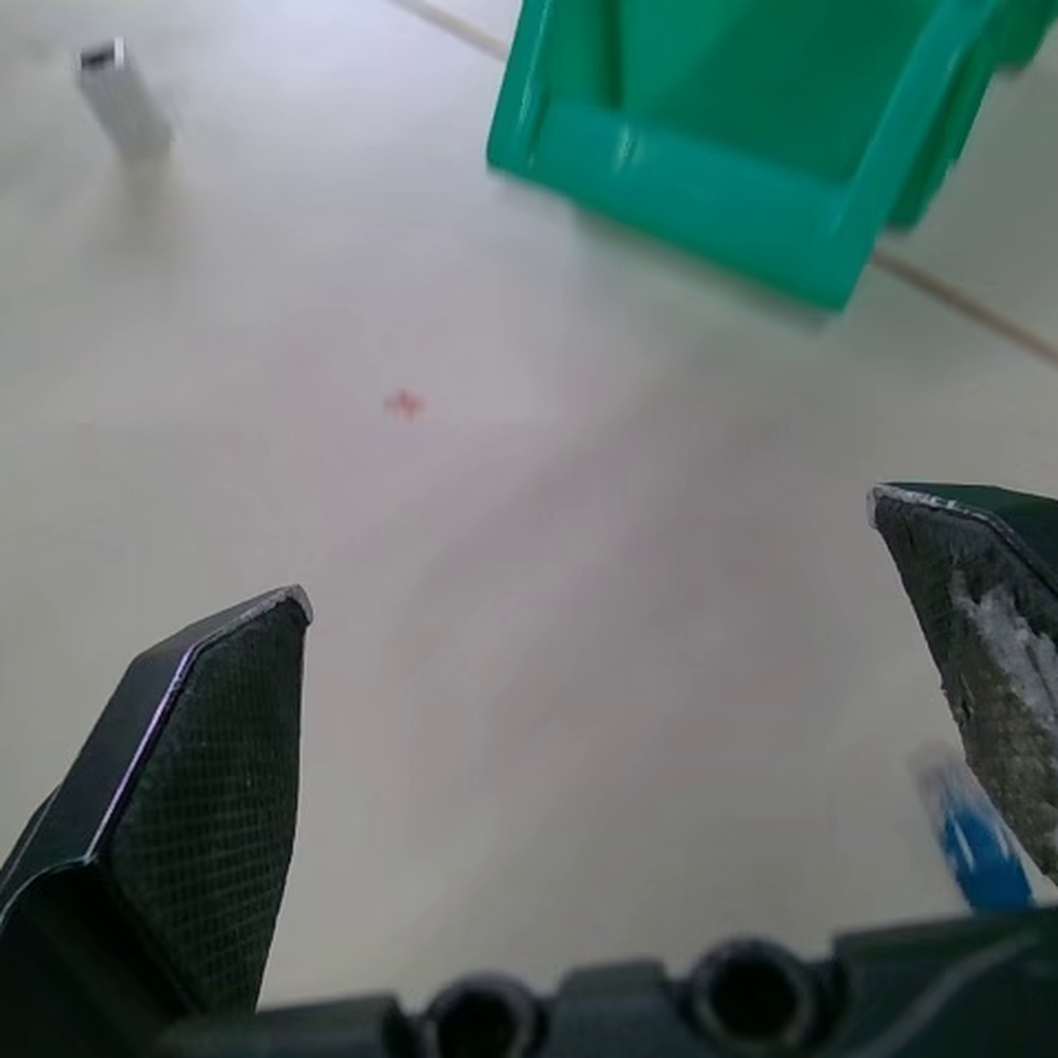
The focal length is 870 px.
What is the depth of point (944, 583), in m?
0.09
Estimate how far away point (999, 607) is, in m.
0.08
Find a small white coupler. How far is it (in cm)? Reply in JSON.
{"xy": [122, 100], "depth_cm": 30.9}
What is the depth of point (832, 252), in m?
0.21
